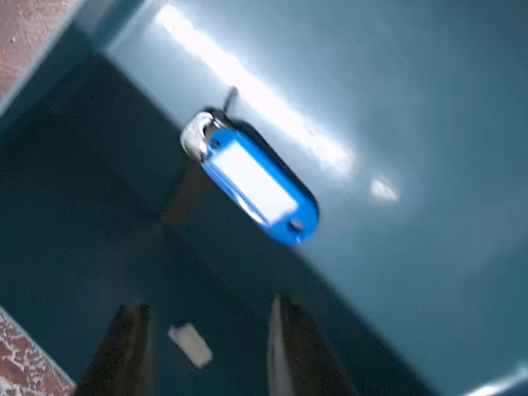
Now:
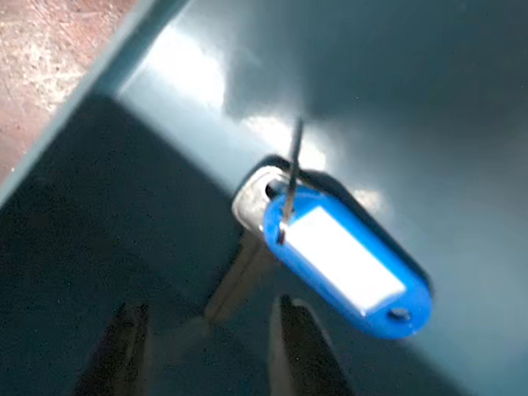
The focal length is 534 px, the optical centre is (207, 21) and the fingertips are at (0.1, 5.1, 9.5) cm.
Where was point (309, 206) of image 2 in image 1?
[230, 141]
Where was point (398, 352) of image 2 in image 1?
[294, 255]
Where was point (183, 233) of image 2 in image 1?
[148, 158]
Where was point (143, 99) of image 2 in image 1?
[125, 59]
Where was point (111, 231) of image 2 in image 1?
[103, 152]
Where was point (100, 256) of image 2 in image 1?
[93, 167]
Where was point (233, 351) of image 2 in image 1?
[184, 246]
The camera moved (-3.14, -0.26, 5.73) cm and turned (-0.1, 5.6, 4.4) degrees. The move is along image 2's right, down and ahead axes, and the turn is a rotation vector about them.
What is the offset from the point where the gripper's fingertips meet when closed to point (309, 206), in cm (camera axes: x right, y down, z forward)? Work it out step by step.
Match in image 1: (230, 141)
Lens distortion: small
Without the rotation = (230, 141) rotated by (0.1, -5.6, -4.4) degrees = (187, 140)
Disparity in x = 187 - 309 = -122 px
Pixels from centre = 187 - 207 = -20 px
Depth = (focal length × move right - pixels from centre × move ahead) / disparity = (534 × (-3.14) - (-20) × 5.73) / (-122) = (-1676.76 - (-114.6)) / (-122) = -1562.16 / (-122) = 12.8 cm
Right of the camera ≈ 2.4 cm
Down from the camera ≈ 4.1 cm
Offset = (right, down, depth) - fingertips = (2.4, 4.1, 12.8) - (0.1, 5.1, 9.5) = (2.3, -1.0, 3.3) cm
Would the fingertips close on that exact spot? no
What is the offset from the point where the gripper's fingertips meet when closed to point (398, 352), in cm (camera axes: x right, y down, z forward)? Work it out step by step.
Match in image 1: (294, 255)
Lens distortion: small
Without the rotation = (294, 255) rotated by (0.1, -5.6, -4.4) degrees = (258, 246)
Disparity in x = 258 - 398 = -140 px
Pixels from centre = 258 - 207 = 51 px
Depth = (focal length × move right - pixels from centre × move ahead) / disparity = (534 × (-3.14) - 51 × 5.73) / (-140) = (-1676.76 - 292.23) / (-140) = -1968.99 / (-140) = 14.1 cm
Right of the camera ≈ 5.1 cm
Down from the camera ≈ 8.2 cm
Offset = (right, down, depth) - fingertips = (5.1, 8.2, 14.1) - (0.1, 5.1, 9.5) = (5.0, 3.1, 4.6) cm
Would the fingertips close on that exact spot? no
